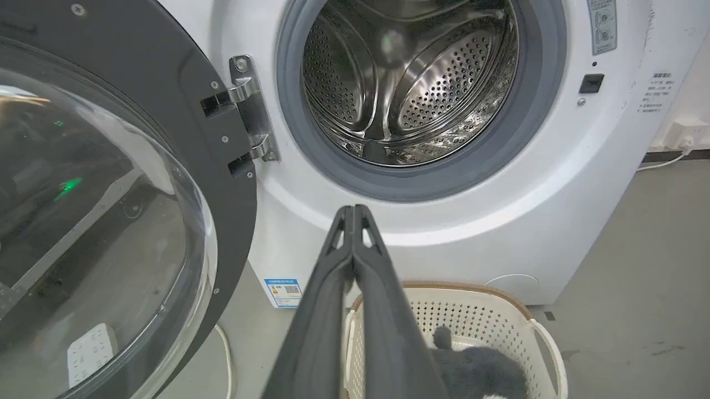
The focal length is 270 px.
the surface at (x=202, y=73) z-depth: 10.5 inches.
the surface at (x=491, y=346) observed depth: 20.2 inches.
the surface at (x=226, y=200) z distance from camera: 12.8 inches.
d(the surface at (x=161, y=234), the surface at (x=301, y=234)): 8.5 inches.
